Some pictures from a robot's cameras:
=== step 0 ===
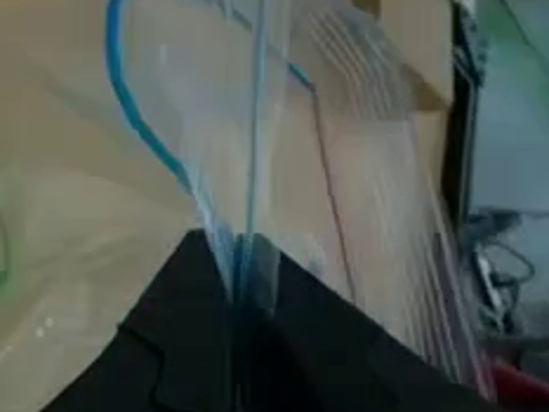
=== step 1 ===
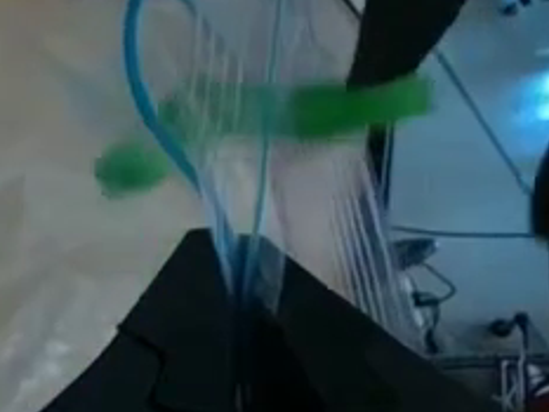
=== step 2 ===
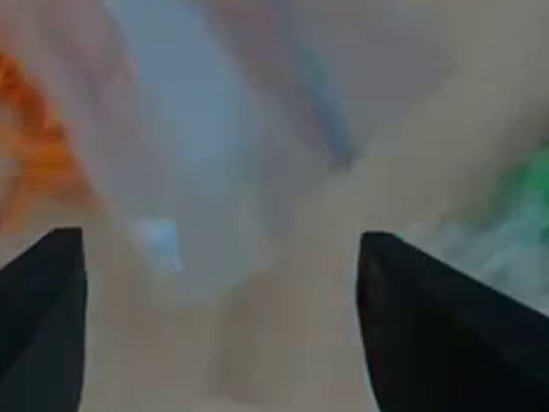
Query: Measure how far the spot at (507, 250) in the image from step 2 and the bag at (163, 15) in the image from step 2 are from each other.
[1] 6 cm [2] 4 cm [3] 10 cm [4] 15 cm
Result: [4]
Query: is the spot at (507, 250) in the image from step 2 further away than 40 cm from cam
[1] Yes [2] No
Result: [2]
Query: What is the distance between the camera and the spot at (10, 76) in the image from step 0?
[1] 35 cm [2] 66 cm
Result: [1]
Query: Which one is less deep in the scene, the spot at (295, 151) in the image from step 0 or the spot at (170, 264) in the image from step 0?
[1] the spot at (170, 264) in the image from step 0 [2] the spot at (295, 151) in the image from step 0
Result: [1]
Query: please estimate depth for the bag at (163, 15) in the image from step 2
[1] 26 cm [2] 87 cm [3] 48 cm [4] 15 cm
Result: [1]
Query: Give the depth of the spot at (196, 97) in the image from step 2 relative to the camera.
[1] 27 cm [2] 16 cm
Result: [1]
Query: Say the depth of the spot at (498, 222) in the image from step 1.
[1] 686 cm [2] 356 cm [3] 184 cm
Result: [2]
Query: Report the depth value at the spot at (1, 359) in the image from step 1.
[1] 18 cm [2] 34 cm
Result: [2]
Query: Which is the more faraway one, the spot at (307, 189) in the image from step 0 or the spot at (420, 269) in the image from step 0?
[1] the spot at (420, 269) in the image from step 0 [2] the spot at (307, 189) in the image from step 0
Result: [1]
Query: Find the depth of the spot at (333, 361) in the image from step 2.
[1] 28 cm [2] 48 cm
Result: [1]
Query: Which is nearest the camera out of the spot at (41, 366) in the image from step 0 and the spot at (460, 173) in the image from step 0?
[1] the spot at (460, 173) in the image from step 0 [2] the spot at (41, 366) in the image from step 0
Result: [2]
